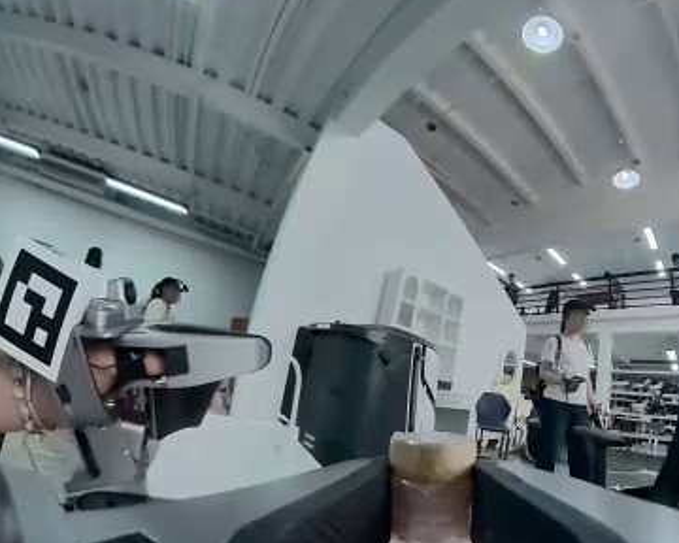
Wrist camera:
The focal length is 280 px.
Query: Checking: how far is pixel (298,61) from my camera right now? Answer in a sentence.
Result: Measured from the camera, pixel (298,61) is 6.0 feet away.
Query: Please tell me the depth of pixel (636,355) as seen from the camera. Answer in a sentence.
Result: The estimated depth of pixel (636,355) from the camera is 12.4 feet.
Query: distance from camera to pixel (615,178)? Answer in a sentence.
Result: Judging by eye, pixel (615,178) is 11.4 feet from the camera.
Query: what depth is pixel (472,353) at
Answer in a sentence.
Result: From the lens, pixel (472,353) is about 10.7 feet away.
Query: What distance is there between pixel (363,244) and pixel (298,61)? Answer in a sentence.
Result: Pixel (363,244) and pixel (298,61) are 5.3 feet apart.
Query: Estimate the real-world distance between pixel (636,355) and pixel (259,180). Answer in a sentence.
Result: Measured point to point, pixel (636,355) and pixel (259,180) are 25.9 feet apart.
